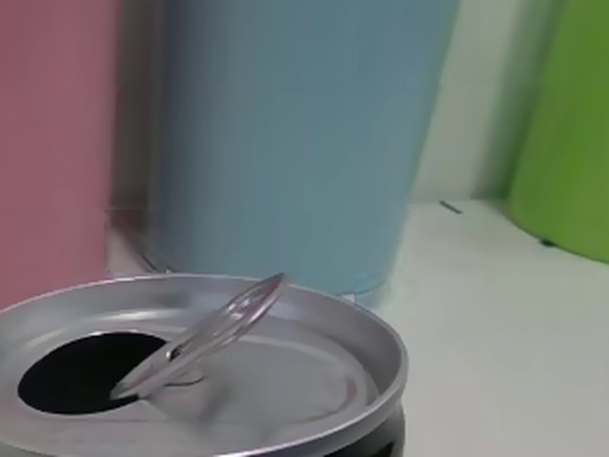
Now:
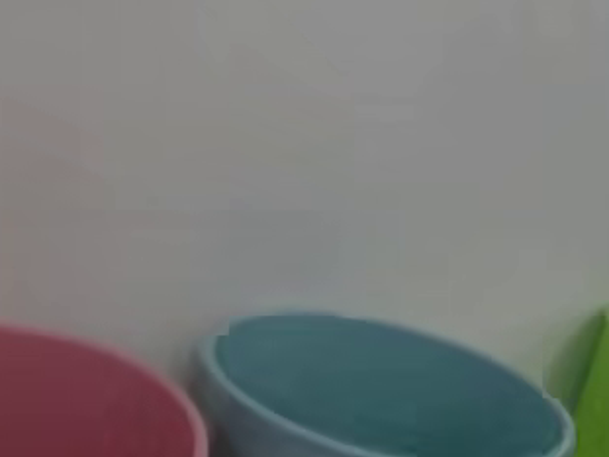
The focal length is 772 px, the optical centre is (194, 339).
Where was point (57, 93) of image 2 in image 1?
out of view
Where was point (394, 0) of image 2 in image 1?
out of view
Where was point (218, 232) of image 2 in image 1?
out of view
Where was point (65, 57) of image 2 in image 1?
out of view
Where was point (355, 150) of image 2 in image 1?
out of view
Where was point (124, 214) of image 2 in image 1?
out of view
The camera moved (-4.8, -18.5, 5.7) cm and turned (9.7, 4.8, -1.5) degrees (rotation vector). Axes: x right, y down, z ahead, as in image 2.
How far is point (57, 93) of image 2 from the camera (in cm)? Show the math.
Match in image 1: out of view, so can't triangulate
Depth ≈ 32.1 cm
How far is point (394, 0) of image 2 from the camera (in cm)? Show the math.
Match in image 1: out of view, so can't triangulate
Depth ≈ 36.9 cm
